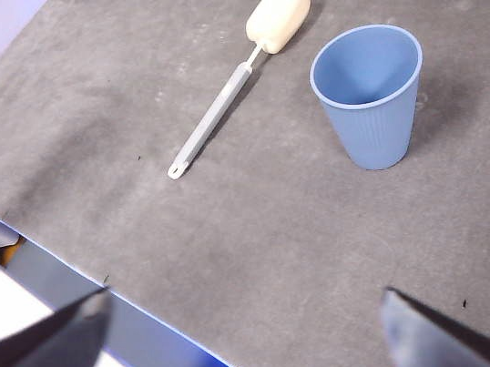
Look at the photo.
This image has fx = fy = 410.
[request] What distance along the pointing axis separates the jaws from the cup brush at [233, 82]? Reply in plain English.
[reply] That'd be 40.4 cm.
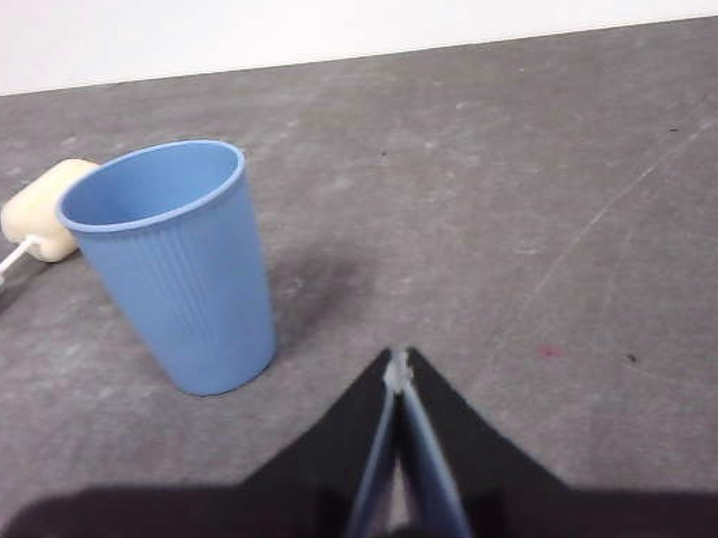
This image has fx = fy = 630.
[request] What distance along the pointing axis separates the jaws from the cup at [180, 262]? Reply in plain English.
[reply] That'd be 12.8 cm.
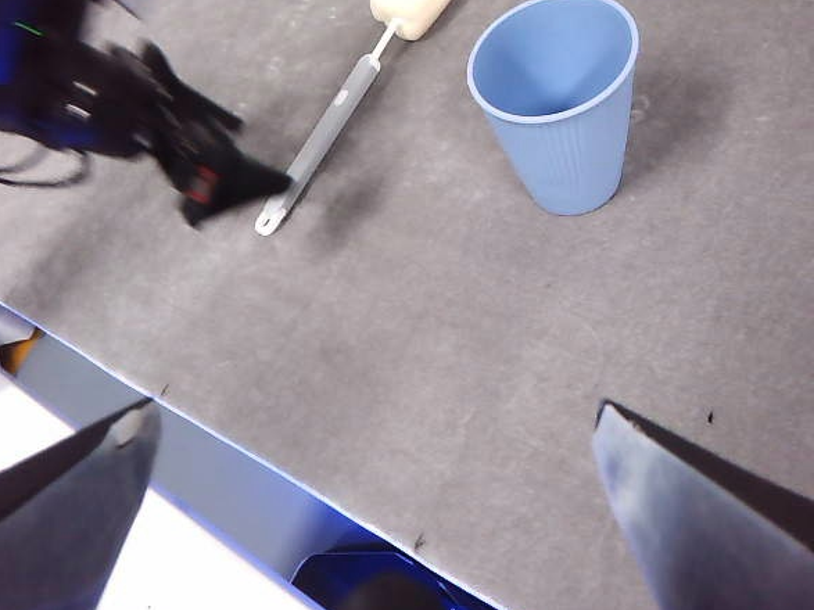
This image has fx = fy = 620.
[request] What distance along the pointing axis separates the jaws from the cup brush at [344, 106]? Reply in plain English.
[reply] That'd be 40.0 cm.
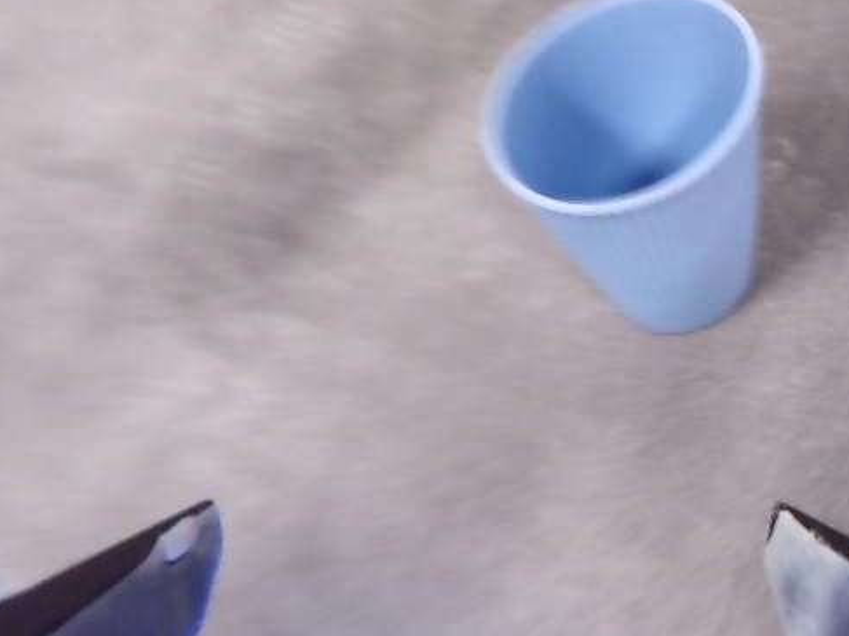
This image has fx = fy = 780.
[request] What distance along the pointing axis separates the jaws from the cup at [633, 148]? Reply in plain English.
[reply] That'd be 19.3 cm.
